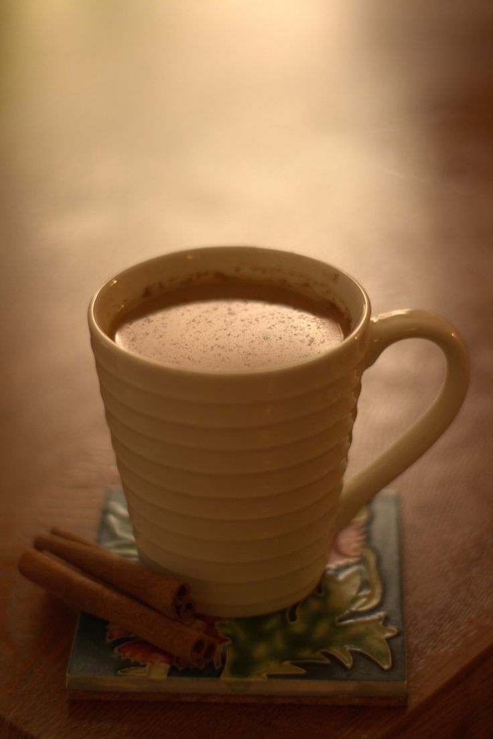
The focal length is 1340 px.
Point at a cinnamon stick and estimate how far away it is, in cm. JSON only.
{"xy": [118, 608], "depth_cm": 43.3}
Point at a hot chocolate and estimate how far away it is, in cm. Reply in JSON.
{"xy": [230, 328], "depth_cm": 44.6}
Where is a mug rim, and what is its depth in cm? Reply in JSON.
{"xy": [229, 372], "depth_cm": 38.8}
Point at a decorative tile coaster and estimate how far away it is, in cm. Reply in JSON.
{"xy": [276, 641], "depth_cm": 43.2}
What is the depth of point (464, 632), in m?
0.442
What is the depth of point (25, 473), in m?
0.520
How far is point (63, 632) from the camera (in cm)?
44.4
